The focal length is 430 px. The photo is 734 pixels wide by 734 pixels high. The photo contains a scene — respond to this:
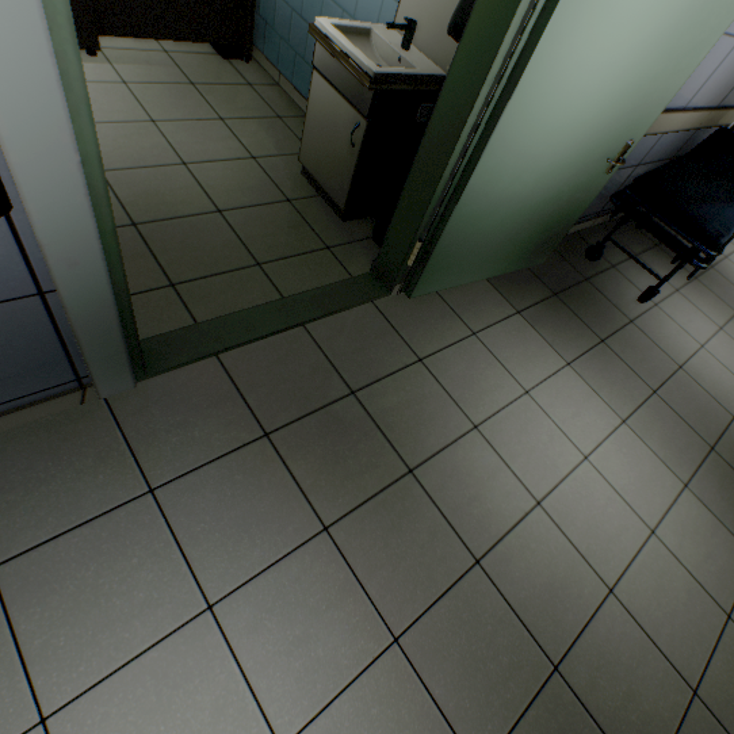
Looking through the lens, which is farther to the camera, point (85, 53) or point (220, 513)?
point (85, 53)

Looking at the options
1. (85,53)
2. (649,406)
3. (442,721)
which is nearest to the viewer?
(442,721)

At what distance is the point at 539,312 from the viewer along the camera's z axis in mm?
3144

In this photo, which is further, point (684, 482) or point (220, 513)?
point (684, 482)

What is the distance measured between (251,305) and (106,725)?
1.79 m

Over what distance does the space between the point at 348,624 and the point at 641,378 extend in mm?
2628

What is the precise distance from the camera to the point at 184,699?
1.43m

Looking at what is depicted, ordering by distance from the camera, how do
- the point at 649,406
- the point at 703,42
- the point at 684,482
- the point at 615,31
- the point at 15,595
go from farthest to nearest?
the point at 649,406 > the point at 684,482 > the point at 703,42 > the point at 615,31 > the point at 15,595

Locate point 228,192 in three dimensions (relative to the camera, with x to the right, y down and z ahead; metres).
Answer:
(-0.91, -1.15, 2.92)

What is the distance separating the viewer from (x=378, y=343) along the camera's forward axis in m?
2.53

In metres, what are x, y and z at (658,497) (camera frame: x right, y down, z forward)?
(1.71, 0.76, 2.44)

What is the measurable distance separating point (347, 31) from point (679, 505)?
11.2ft

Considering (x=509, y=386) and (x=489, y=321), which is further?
(x=489, y=321)

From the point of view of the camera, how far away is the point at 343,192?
2.91 metres

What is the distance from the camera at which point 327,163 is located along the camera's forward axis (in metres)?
2.93

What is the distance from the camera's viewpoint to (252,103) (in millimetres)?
3666

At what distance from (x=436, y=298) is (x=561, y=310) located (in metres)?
1.06

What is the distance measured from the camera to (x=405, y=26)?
2.52 m

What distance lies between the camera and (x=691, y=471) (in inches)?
104

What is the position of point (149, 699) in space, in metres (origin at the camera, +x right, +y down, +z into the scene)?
(-0.68, 1.05, 1.41)

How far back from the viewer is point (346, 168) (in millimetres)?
2801

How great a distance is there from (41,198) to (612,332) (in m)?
3.46

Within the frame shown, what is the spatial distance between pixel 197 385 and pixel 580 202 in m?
2.72
